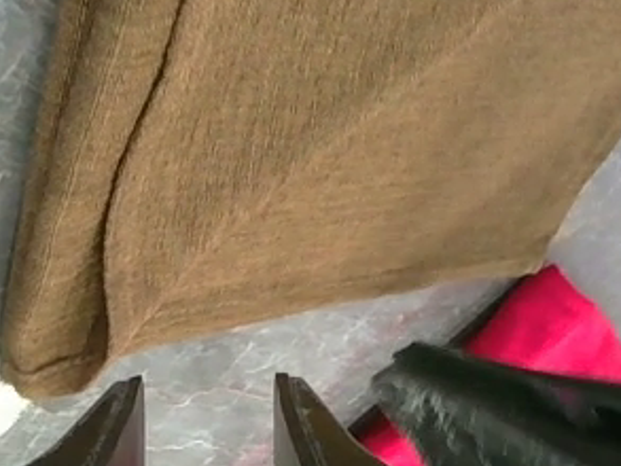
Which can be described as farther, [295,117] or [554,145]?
[554,145]

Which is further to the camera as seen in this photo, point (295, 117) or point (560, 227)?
point (560, 227)

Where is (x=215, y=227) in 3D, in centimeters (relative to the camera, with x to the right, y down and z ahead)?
(-2.7, -0.1, 23.1)

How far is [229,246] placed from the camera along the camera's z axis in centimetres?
25.4

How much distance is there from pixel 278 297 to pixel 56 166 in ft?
0.397

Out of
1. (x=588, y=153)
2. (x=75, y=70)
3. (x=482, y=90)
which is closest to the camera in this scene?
(x=75, y=70)

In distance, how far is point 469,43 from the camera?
242 mm

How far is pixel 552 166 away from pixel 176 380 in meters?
0.162

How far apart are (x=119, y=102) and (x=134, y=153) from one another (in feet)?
0.065

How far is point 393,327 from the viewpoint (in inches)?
14.12

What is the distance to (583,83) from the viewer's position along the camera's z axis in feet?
0.968

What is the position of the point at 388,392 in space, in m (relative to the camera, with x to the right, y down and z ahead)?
(0.026, 0.055, 0.285)

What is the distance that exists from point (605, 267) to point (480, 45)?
9.07 inches

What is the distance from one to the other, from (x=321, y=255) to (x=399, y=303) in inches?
2.82

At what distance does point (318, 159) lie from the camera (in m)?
0.243

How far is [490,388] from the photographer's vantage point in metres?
0.292

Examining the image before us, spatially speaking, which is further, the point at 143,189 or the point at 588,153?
the point at 588,153

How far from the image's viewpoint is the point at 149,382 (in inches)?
11.28

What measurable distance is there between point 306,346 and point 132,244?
0.426 ft

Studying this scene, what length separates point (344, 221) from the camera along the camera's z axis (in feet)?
0.914

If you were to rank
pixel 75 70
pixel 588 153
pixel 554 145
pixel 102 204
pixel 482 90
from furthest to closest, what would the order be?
pixel 588 153, pixel 554 145, pixel 482 90, pixel 102 204, pixel 75 70

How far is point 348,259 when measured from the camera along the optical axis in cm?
29.6

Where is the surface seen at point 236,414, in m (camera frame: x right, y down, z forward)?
(-0.031, 0.074, 0.336)
